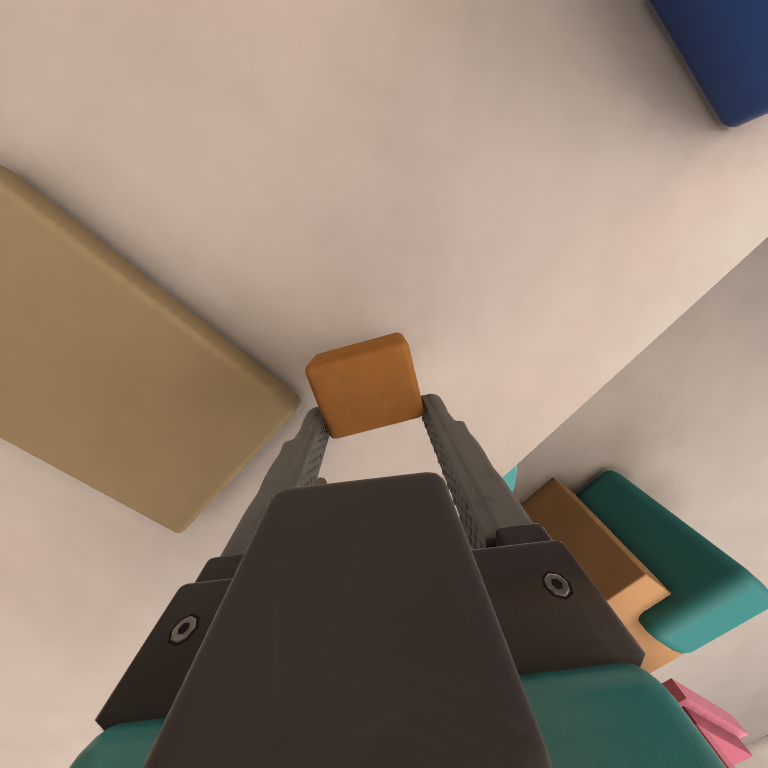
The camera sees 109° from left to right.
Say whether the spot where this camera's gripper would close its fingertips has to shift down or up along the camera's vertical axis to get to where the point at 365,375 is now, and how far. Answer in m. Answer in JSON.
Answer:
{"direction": "up", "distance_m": 0.022}

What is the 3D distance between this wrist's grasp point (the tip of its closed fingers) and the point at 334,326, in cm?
7.5

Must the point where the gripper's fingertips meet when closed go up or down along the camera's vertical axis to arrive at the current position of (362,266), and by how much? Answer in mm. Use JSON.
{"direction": "up", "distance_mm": 99}

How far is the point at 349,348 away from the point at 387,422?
1.79 inches

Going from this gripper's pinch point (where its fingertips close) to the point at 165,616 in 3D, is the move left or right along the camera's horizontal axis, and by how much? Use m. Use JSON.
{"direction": "left", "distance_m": 0.036}

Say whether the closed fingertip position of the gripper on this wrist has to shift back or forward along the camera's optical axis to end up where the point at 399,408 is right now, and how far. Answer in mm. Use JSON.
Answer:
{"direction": "back", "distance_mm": 22}

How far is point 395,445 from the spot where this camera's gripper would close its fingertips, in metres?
0.080

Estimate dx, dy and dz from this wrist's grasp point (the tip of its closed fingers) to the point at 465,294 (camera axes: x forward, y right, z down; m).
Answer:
(0.029, 0.065, -0.083)

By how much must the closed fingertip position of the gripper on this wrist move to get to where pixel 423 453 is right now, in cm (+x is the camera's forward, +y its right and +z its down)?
(7.3, 4.0, 4.4)

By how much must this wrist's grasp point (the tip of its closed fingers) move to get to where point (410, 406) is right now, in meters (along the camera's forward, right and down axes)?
(-0.023, 0.020, -0.006)

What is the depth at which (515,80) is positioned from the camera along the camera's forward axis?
0.518ft

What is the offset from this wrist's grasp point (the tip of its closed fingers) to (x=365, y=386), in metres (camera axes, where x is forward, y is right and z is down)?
(-0.028, -0.004, -0.017)

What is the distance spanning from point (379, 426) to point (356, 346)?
0.150 feet

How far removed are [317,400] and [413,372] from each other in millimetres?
52

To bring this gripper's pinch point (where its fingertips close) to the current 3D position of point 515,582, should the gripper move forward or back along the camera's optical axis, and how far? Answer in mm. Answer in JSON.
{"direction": "back", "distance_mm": 118}

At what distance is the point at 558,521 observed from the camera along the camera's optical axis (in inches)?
40.46

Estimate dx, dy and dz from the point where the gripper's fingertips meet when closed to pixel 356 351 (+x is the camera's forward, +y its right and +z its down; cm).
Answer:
(-3.0, -0.9, -3.4)

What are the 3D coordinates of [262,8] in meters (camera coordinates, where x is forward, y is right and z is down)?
(0.144, -0.064, -0.199)

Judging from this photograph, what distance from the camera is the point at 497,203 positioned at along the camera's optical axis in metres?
0.178

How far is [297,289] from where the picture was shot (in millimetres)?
191
